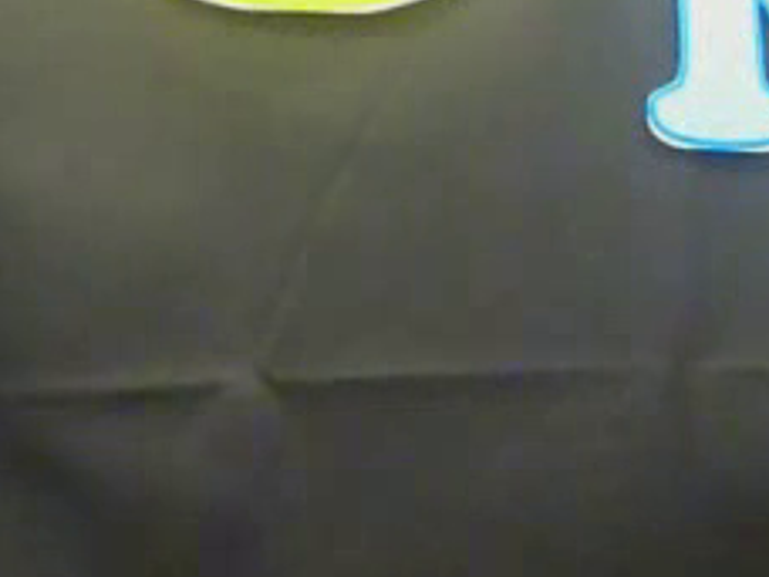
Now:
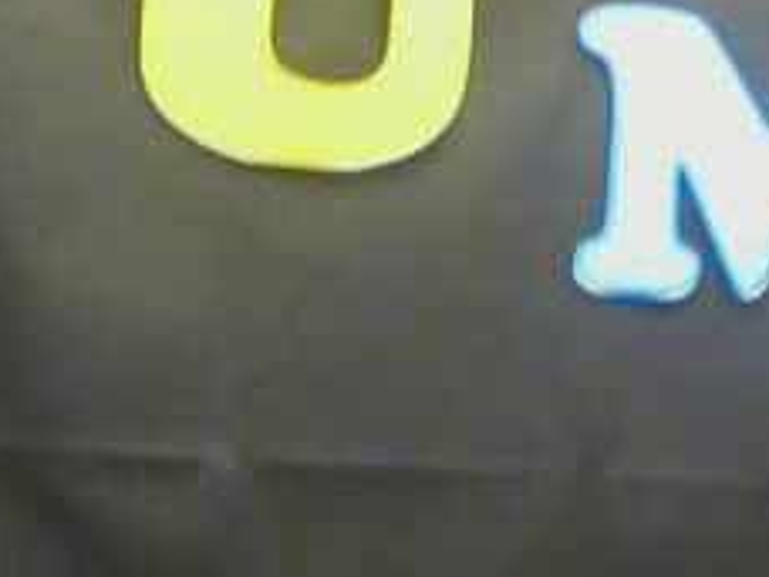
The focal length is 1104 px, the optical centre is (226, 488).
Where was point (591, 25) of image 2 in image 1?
out of view
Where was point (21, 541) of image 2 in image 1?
[1, 511]
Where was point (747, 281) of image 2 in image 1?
out of view
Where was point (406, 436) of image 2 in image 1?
[467, 343]
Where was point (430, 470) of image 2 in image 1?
[499, 383]
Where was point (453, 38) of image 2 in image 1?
out of view
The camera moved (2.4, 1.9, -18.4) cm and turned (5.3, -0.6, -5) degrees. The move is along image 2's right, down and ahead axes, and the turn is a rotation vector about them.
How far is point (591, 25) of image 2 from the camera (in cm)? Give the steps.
Same point in image 1: out of view, so can't triangulate
Depth ~ 85.9 cm
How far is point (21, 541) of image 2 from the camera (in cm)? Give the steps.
Same point in image 1: (1, 511)
Lens distortion: too large to triangulate
Depth ~ 87.9 cm
